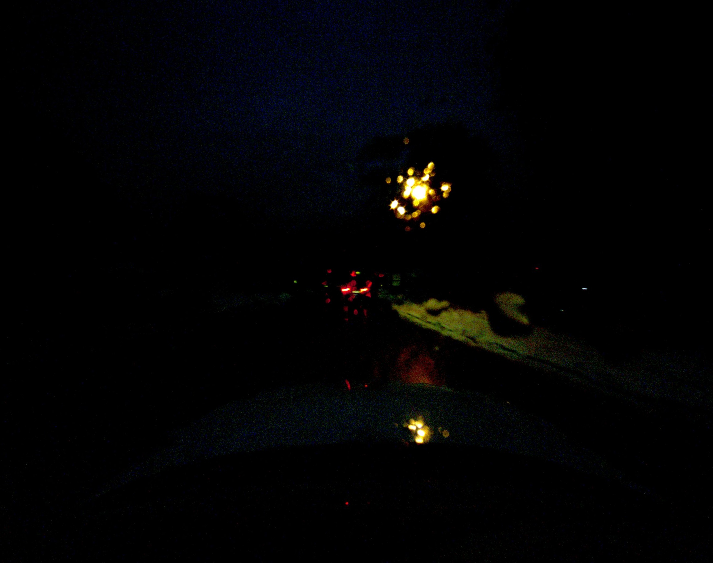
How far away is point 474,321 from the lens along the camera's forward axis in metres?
8.85

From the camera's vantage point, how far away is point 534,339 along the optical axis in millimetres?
6200

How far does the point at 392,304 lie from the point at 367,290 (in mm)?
2103

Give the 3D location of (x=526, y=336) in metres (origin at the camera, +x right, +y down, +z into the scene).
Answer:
(4.05, 1.37, 6.54)

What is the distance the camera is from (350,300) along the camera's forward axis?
18128mm

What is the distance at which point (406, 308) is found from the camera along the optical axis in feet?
47.8

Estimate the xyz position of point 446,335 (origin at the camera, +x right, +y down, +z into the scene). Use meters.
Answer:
(2.43, 1.57, 7.61)

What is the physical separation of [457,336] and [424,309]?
5684 mm

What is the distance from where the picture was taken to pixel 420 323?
941 cm

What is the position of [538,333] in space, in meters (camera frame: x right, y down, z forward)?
(4.40, 1.31, 6.65)

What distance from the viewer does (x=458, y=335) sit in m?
7.26

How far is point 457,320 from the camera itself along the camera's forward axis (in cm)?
915

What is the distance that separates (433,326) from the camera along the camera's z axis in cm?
876

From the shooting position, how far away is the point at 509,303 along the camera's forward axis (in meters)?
9.32
